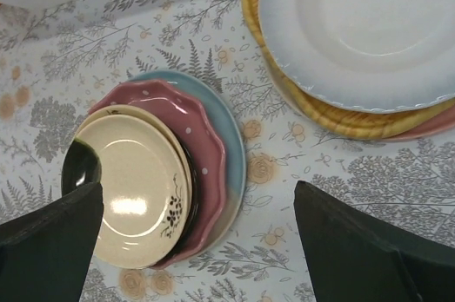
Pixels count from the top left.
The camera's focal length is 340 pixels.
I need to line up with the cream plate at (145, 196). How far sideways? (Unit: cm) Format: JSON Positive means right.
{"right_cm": -5.4}
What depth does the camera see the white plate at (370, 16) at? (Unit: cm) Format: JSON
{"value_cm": 26.1}
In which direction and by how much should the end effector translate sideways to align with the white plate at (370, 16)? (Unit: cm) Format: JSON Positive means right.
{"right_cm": 13.1}
